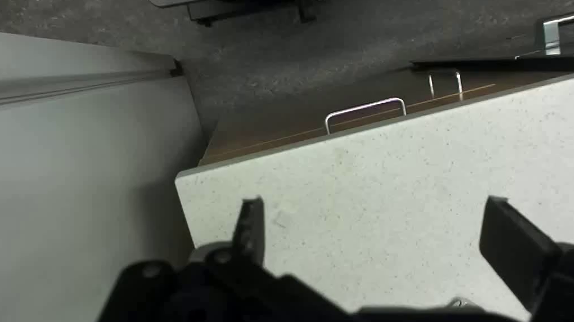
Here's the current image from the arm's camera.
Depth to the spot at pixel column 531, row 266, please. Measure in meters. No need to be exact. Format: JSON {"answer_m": 0.13}
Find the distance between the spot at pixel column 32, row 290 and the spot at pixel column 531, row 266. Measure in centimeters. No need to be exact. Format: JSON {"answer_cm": 33}
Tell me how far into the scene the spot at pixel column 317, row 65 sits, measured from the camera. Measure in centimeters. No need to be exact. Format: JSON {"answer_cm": 136}
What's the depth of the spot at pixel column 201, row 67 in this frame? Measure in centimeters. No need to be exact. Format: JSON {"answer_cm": 133}
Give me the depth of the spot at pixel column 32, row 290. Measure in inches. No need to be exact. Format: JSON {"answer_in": 12}
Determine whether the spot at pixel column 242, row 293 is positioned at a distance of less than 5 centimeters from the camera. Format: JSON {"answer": false}
